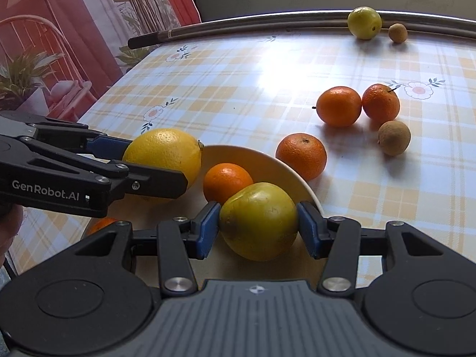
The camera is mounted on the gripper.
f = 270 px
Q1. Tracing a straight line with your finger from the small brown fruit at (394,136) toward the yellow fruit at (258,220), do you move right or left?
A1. Left

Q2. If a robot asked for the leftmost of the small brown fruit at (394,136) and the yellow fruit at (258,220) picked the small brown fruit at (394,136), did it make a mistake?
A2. Yes

